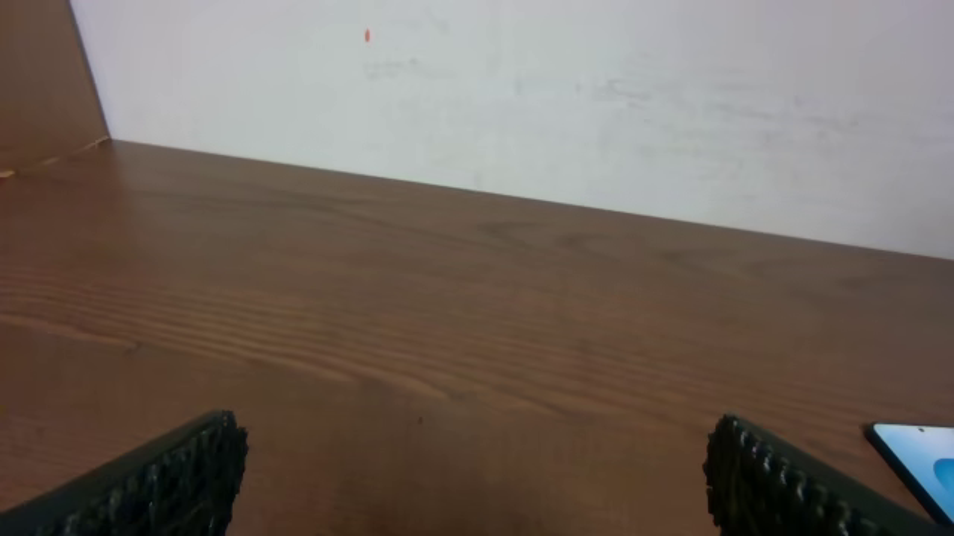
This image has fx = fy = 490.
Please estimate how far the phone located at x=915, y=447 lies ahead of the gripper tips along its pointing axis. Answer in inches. Approximately 6 inches.
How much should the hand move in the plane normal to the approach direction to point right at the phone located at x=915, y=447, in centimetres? It's 28 centimetres right and 17 centimetres down in the gripper's frame.
